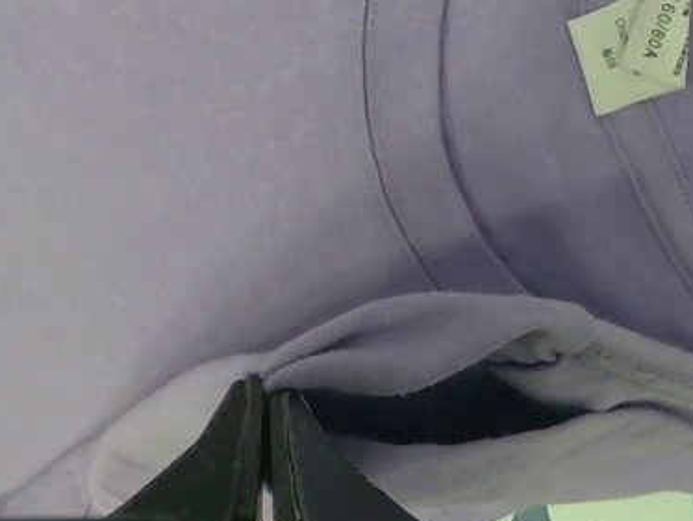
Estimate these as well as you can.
Straight-line distance, the bunched cloth @ (408, 355) to the surface at (230, 45): 11.2 cm.
From the viewpoint of this photo, the bunched cloth @ (408, 355) is 15.7 cm away.
Of the surface at (456, 23) and the surface at (247, 158), the more distant from the viewpoint is the surface at (247, 158).
In camera coordinates, the surface at (230, 45) has a depth of 21.5 cm.
